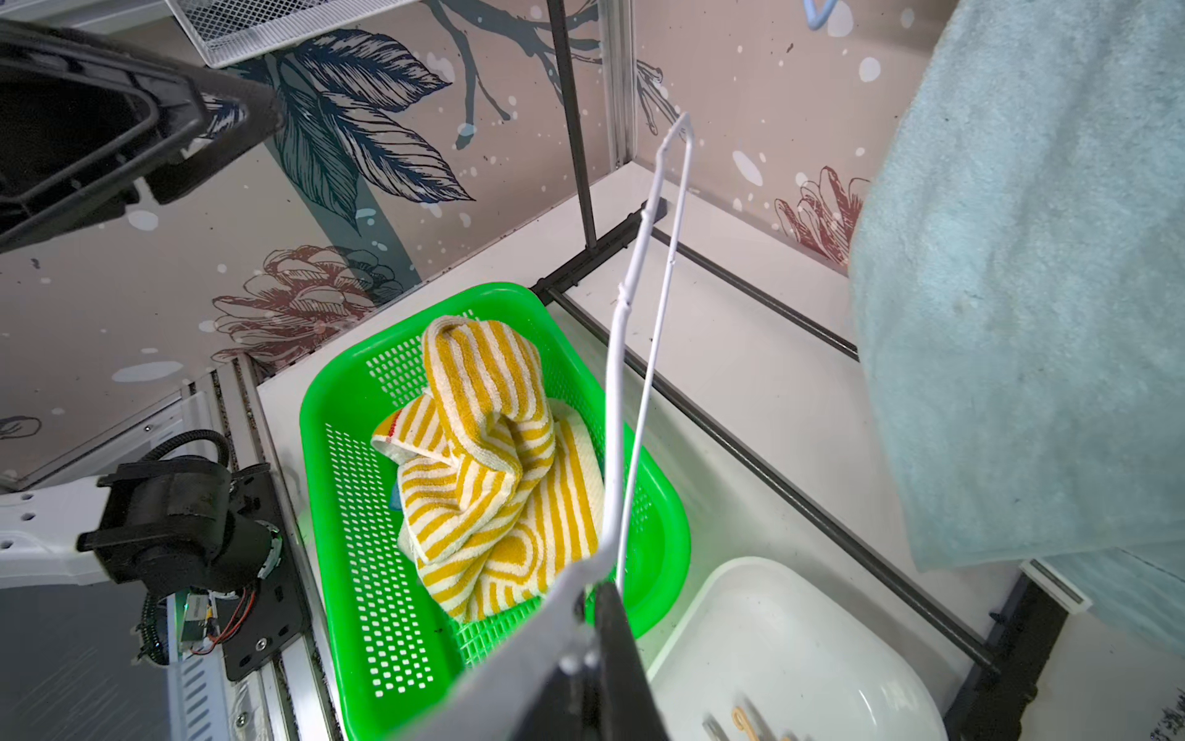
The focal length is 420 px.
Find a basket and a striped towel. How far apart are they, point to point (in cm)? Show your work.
Basket: pixel (401, 646), depth: about 33.5 cm
Striped towel: pixel (491, 451), depth: about 30.9 cm
Difference in the image plane: about 17.1 cm
Depth difference = 33.5 - 30.9 = 2.6 cm
Straight-line distance = sqrt(difference in the image plane^2 + depth difference^2) = sqrt(17.1^2 + 2.6^2) = 17.3 cm
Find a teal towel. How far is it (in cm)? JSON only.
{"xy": [1018, 248], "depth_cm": 24.3}
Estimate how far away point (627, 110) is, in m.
0.774
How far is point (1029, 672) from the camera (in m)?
0.300
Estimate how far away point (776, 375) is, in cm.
49.1
